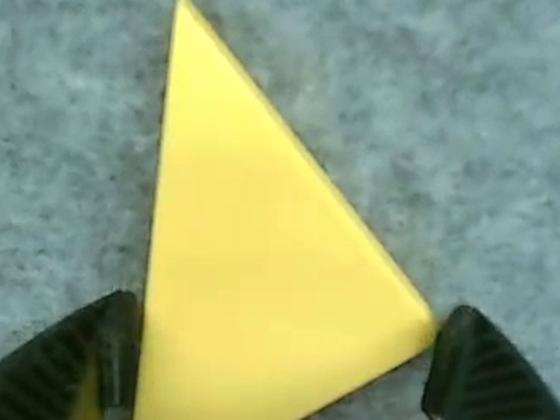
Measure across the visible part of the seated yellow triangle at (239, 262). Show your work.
Physical size ≈ 3.9 cm
Edge pixels: (150, 253), (406, 279)
Size in the image = √((406 - 150)² + (279 - 253)²) = 257 px
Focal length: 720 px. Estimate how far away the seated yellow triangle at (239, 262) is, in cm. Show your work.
Distance = focal length · physical size / size in the image = 720 · 3.9 / 257 = 10.9 cm
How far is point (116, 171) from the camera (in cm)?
11.5
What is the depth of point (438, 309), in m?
0.125
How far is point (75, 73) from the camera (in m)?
0.108
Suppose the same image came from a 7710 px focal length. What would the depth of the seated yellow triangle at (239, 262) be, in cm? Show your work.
Distance = focal length · physical size / size in the image = 7710 · 3.9 / 257 = 117.0 cm
